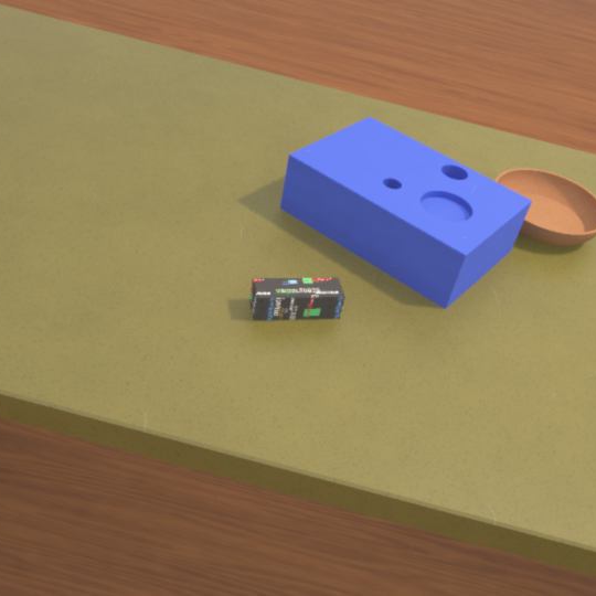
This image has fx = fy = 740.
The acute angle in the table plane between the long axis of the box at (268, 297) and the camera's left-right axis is 11 deg.
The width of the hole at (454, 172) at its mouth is 3cm.
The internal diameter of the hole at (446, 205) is 5cm.
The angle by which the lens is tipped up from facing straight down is 50 deg.
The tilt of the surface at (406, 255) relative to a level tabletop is 90 deg.
